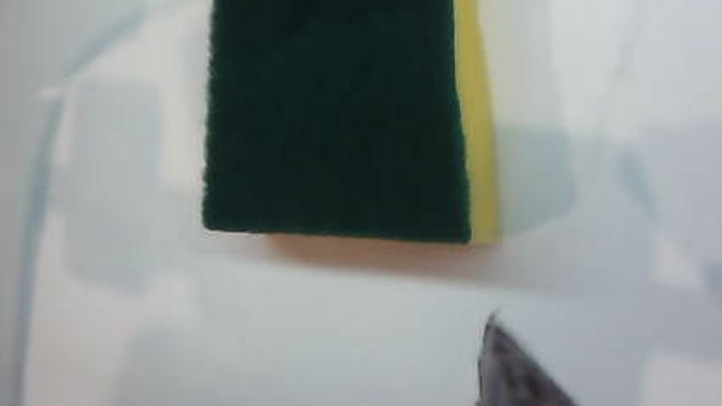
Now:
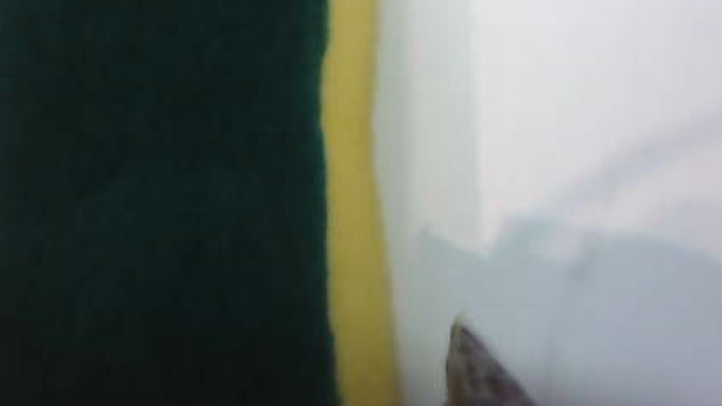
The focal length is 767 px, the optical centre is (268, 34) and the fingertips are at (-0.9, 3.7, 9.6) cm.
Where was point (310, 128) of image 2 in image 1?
out of view
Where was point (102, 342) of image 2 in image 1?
[300, 126]
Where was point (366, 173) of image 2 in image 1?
[473, 18]
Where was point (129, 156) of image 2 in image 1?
[317, 9]
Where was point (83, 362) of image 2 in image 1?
[288, 140]
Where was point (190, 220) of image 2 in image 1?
[360, 45]
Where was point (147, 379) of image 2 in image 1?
[333, 147]
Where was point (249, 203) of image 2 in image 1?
[401, 29]
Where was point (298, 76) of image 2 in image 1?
out of view
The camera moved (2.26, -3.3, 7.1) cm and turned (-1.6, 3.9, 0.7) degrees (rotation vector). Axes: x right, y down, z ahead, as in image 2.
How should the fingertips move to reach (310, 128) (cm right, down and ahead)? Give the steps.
In image 1: out of view, so can't triangulate
Depth by eye: about 11.4 cm
Right of the camera = (x - centre x) * depth / focal length = (310 - 268) * 11.4 / 767 = 0.6 cm
Down from the camera = (y - centre y) * depth / focal length = (128 - 34) * 11.4 / 767 = 1.4 cm
From the fingertips = (right, down, depth) - fingertips = (0.6, 1.4, 11.4) - (-0.9, 3.7, 9.6) = (1.5, -2.3, 1.8) cm
Between the fingers? no
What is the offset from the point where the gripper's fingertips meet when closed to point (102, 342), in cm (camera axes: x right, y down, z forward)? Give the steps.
In image 1: (300, 126)
Lens distortion: small
With the camera's turn undone = (300, 126) rotated by (1.6, -3.9, -0.7) degrees = (249, 104)
Shift in y = 104 - 342 = -238 px
Pixels from centre = 104 - 34 = 70 px
Depth = (focal length * move down - pixels from centre * move ahead) / shift = (767 * (-3.3) - 70 * 7.1) / (-238) = (-2531.1 - 497) / (-238) = -3028.1 / (-238) = 12.7 cm
Right of the camera = (x - centre x) * depth / focal length = (102 - 268) * 12.7 / 767 = -2.7 cm
Down from the camera = (y - centre y) * depth / focal length = (342 - 34) * 12.7 / 767 = 5.1 cm
From the fingertips = (right, down, depth) - fingertips = (-2.7, 5.1, 12.7) - (-0.9, 3.7, 9.6) = (-1.8, 1.4, 3.1) cm
Between the fingers? no
